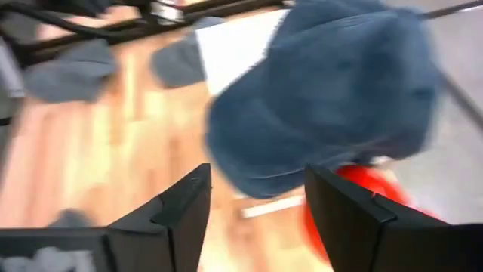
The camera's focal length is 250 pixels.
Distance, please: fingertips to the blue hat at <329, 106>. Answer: I'd put it at 4.7 inches.
